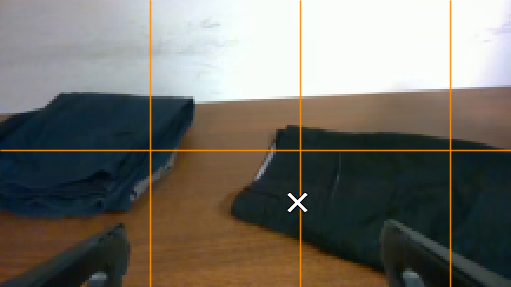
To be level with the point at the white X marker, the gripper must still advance 0.20 m.
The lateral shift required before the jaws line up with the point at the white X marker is 0.05 m right.
